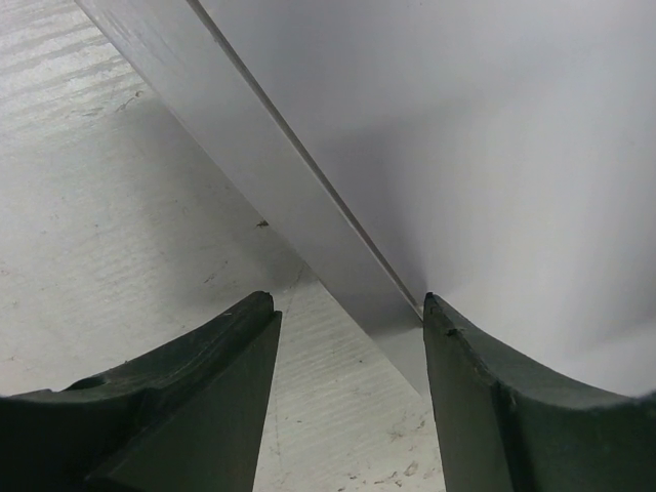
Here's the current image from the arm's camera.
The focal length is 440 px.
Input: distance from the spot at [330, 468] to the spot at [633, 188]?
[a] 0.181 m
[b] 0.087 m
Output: a
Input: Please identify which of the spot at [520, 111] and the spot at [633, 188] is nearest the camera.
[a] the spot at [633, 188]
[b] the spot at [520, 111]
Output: b
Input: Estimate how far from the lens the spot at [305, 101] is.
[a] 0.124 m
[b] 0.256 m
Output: a
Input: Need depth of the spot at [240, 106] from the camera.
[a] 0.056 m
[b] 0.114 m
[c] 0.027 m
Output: b
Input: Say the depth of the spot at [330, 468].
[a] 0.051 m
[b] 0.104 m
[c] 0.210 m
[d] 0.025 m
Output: c
